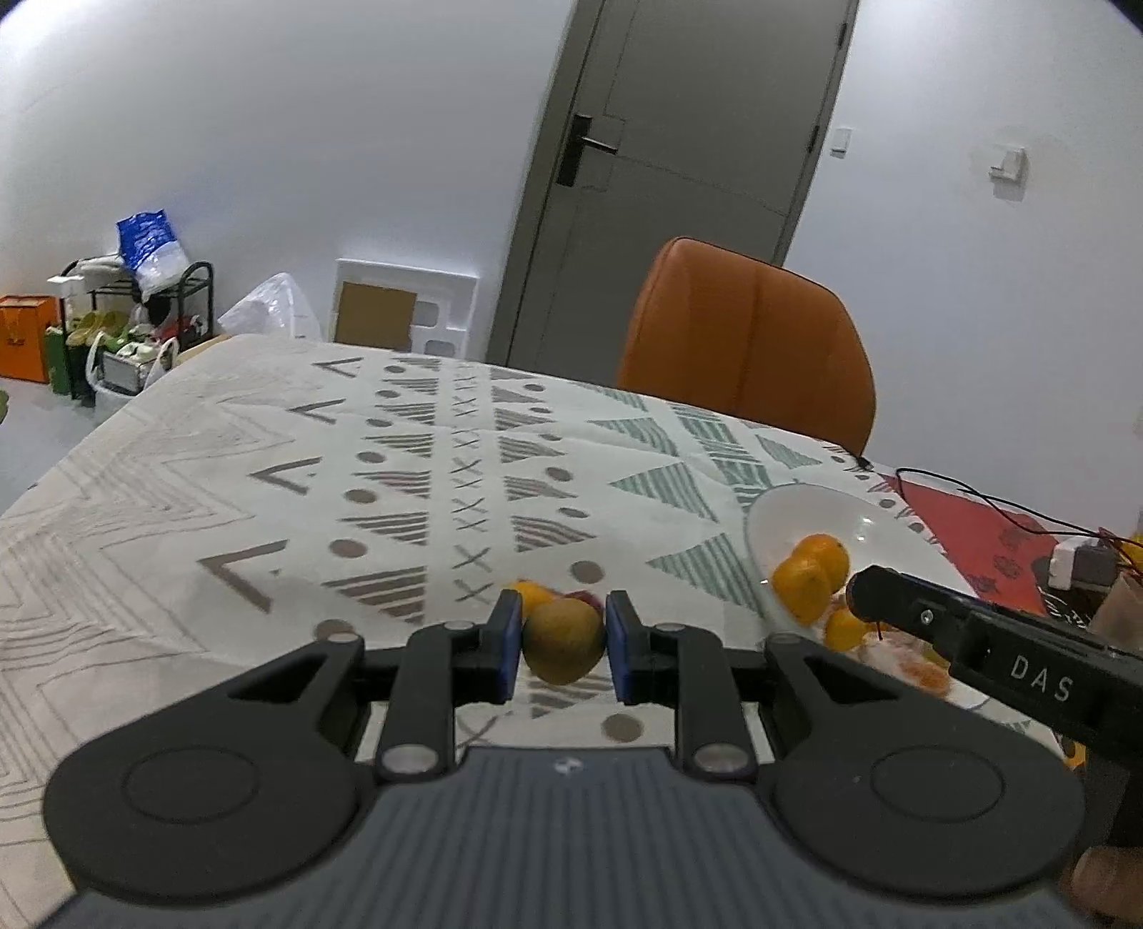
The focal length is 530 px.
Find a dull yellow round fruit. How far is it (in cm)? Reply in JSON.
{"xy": [561, 643], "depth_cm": 12.7}
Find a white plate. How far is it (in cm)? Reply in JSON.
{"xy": [787, 514], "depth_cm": 34.4}
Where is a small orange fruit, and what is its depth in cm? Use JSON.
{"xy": [799, 582], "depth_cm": 27.1}
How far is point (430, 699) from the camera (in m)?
0.074
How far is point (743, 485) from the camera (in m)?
0.416
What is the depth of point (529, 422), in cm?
41.4
